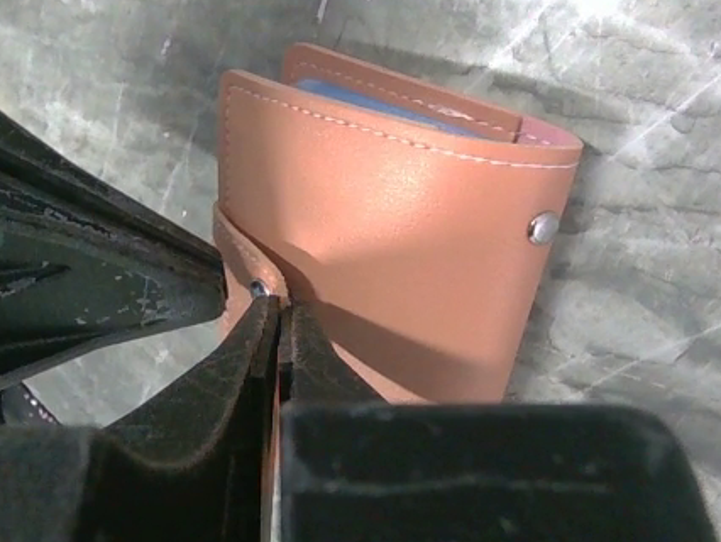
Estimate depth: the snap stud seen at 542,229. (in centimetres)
about 12.2 centimetres
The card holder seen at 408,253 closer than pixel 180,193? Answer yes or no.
yes
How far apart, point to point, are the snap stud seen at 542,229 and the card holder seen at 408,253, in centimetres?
about 2.5 centimetres
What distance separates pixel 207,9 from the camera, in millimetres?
about 166 millimetres
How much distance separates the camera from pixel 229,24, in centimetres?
about 16.4 centimetres
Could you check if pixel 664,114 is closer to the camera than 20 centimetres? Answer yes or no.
yes
